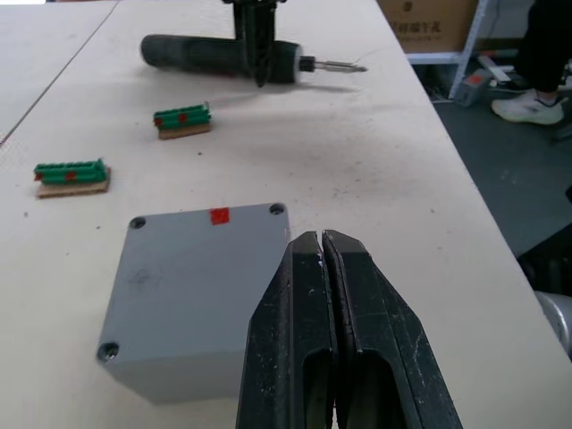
the surface at 553,103 distance from the lid at 192,277	171.3 cm
depth to the lid at 192,277	14.8 cm
camera range gap the surface at 138,61 over the surface at 246,244	24.8 cm
measured distance the surface at 33,89 to the surface at 191,259	35.1 cm
